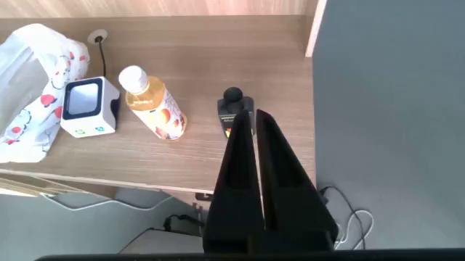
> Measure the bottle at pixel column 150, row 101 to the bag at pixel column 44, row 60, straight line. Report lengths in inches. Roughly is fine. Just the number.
16
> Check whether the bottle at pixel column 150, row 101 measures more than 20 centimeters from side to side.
nope
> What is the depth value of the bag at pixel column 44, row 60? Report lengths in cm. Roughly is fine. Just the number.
58
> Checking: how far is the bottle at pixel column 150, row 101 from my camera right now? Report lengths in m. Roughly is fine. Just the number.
0.40
